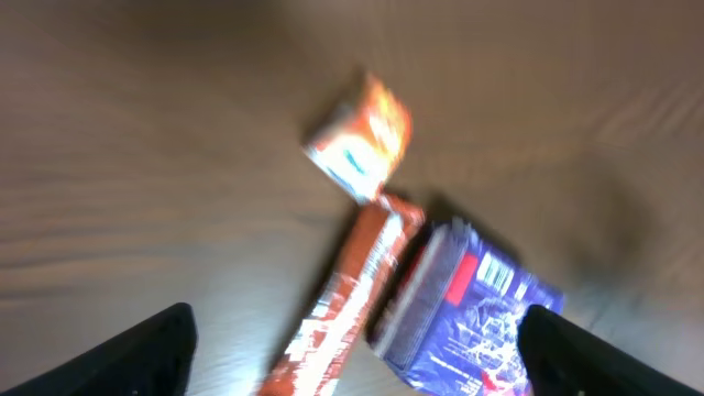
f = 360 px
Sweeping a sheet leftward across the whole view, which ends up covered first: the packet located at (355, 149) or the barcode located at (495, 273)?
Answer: the barcode
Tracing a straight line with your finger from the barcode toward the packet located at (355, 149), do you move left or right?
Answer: left
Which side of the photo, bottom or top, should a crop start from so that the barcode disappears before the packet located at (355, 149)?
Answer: bottom
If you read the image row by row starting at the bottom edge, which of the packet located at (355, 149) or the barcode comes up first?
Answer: the barcode
